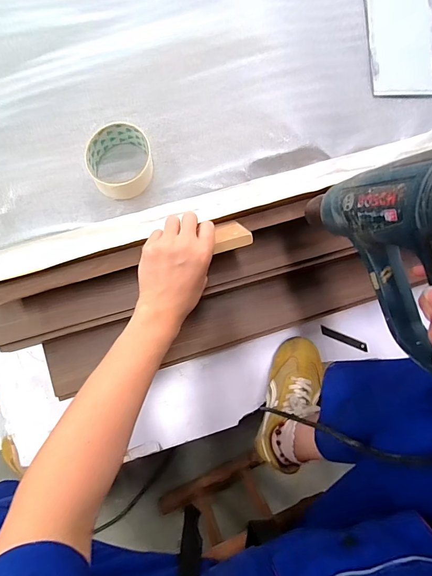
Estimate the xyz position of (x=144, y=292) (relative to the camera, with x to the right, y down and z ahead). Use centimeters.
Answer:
(-8.0, 0.5, 37.1)

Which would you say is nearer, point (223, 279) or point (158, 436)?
point (223, 279)

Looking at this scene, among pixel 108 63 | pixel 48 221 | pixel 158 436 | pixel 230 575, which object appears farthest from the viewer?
pixel 158 436

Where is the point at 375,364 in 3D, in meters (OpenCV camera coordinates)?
(0.213, 0.104, 0.467)

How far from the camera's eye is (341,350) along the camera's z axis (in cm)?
68.3

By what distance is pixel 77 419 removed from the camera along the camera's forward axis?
0.280m

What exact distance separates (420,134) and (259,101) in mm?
232

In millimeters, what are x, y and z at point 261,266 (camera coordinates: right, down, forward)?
(70, -33, 550)

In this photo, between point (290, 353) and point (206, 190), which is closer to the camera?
point (206, 190)

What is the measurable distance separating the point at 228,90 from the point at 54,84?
0.242 m

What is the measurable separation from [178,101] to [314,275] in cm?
34.7

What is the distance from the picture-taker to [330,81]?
19.79 inches

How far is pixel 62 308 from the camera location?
51.1 centimetres

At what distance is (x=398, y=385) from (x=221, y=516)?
53.9cm

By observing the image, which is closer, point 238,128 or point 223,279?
point 238,128

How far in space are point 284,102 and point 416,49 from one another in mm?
218

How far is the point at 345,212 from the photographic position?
0.332 m

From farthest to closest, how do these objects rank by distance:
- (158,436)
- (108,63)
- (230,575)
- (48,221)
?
1. (158,436)
2. (108,63)
3. (48,221)
4. (230,575)

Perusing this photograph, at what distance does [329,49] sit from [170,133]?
0.263 meters

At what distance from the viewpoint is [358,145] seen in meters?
0.489

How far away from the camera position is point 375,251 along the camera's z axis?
336 millimetres

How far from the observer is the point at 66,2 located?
514 mm

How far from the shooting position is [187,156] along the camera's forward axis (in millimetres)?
467
